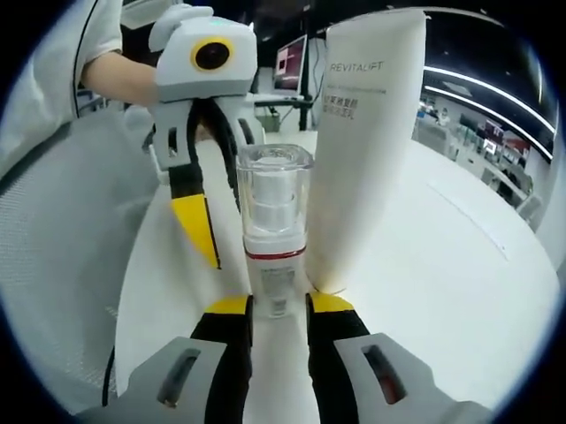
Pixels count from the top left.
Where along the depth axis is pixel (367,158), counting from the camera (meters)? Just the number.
0.062
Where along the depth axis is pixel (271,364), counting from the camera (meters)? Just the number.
0.100
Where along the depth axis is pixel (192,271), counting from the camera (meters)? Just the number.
0.163
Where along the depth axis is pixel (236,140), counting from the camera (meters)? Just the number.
0.127
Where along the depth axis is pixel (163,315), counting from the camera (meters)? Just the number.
0.120
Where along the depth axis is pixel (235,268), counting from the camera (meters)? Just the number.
0.170
